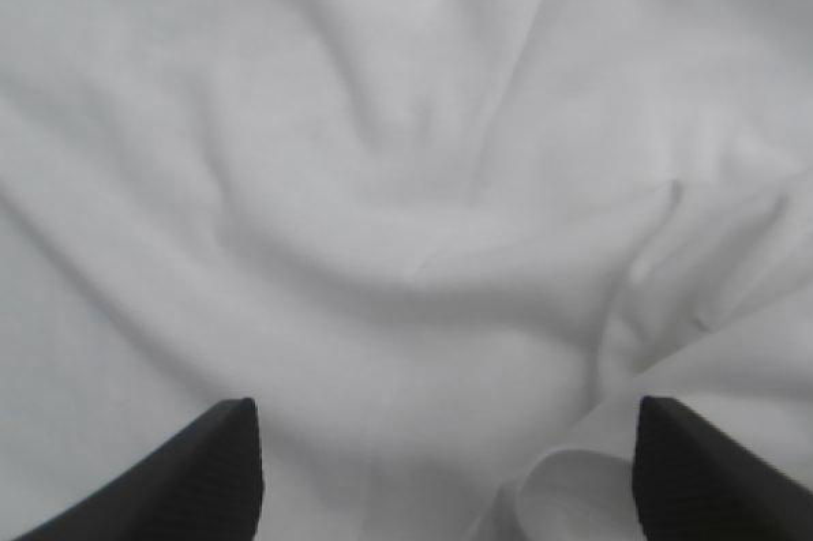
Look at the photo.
lateral correction for the T-shirt at (411, 179) (inches; count right as positive): -0.4
approach-axis distance from fingertips to the T-shirt at (411, 179) (inches): 4.0
the T-shirt at (411, 179) vertical alignment error from the tool axis, hand camera (inches; count up as positive): +1.0
